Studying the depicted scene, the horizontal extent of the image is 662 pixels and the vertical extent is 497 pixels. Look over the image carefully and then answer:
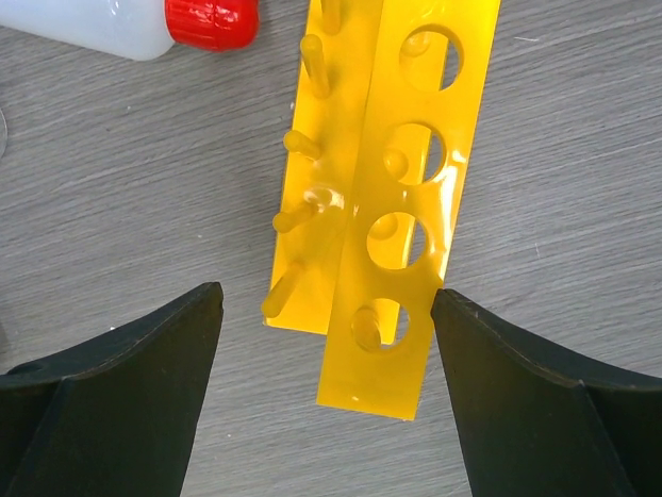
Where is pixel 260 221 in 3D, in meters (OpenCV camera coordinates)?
(-0.041, -0.015, 0.240)

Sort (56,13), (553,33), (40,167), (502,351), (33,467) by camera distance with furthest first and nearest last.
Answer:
(40,167) > (553,33) > (56,13) > (502,351) > (33,467)

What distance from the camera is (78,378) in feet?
0.224

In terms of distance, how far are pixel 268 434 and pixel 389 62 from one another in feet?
0.733

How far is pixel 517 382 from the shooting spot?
84 mm

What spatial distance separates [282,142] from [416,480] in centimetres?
22.3

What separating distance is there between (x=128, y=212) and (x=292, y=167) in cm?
10.2

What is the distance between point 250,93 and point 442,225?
14.2 centimetres

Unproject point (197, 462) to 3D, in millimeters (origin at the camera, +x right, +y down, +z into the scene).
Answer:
(-85, 137, 264)

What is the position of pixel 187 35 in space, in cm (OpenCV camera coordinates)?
(-6.7, -9.9, 19.3)

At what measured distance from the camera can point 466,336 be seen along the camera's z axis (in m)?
0.115

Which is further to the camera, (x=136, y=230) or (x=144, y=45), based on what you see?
(x=136, y=230)

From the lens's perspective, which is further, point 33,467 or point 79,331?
point 79,331

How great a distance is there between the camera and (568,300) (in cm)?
23.9

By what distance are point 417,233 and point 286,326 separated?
0.300ft

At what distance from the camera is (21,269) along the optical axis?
0.251m

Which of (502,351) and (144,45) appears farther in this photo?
(144,45)

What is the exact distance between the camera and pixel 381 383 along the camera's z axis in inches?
6.08

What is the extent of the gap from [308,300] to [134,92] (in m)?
0.152

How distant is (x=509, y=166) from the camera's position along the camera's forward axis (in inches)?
9.05

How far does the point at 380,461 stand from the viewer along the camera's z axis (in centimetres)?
25.9

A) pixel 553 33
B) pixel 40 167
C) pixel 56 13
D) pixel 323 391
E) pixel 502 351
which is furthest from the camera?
pixel 40 167

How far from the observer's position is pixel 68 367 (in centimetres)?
7.6
